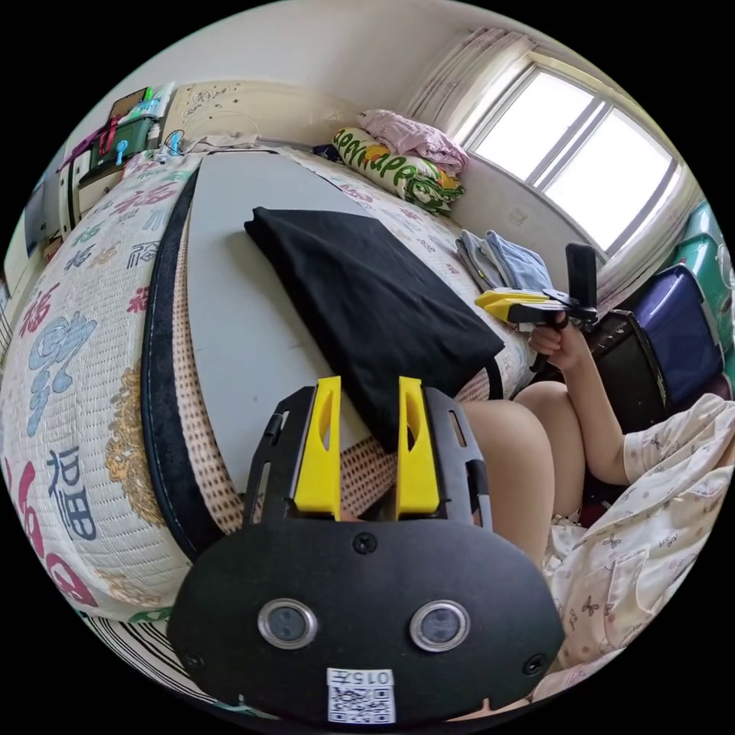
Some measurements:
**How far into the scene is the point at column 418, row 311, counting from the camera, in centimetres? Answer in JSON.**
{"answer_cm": 30.6}

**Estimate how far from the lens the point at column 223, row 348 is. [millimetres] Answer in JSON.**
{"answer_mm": 178}

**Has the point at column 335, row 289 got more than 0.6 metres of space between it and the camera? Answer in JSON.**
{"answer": false}

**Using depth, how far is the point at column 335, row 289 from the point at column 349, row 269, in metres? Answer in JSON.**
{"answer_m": 0.048}

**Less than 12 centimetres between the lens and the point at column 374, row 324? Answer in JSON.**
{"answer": false}

